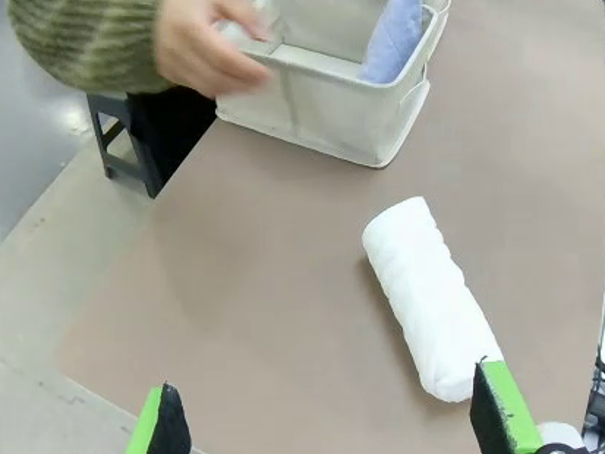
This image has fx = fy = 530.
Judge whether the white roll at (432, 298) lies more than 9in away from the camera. Yes
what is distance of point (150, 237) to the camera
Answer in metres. Roughly 0.66m from the viewpoint.
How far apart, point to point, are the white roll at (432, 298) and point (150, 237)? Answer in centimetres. They're about 36cm apart.
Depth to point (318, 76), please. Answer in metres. About 0.64m.
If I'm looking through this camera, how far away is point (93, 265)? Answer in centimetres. Approximately 167cm.
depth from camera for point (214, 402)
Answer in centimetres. Estimated at 53cm.
